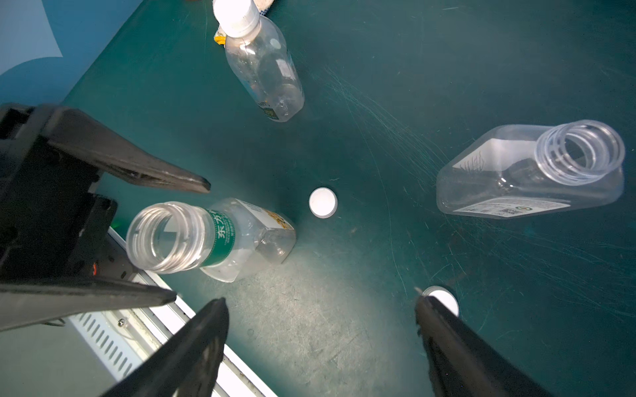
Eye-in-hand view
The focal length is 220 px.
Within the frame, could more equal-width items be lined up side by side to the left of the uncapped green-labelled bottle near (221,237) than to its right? no
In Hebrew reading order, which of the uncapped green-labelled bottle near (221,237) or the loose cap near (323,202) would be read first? the loose cap
